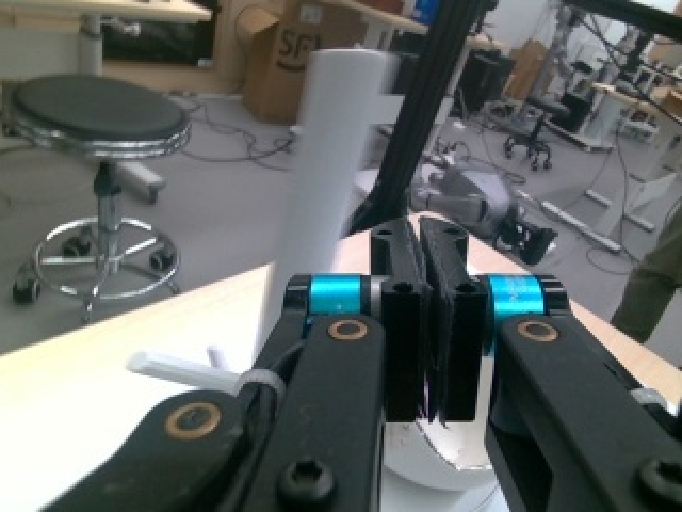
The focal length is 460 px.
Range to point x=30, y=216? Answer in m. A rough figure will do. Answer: 1.4
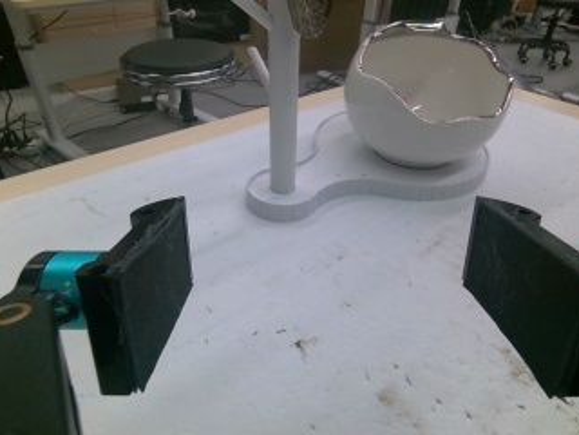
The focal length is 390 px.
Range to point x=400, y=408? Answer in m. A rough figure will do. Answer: 0.2
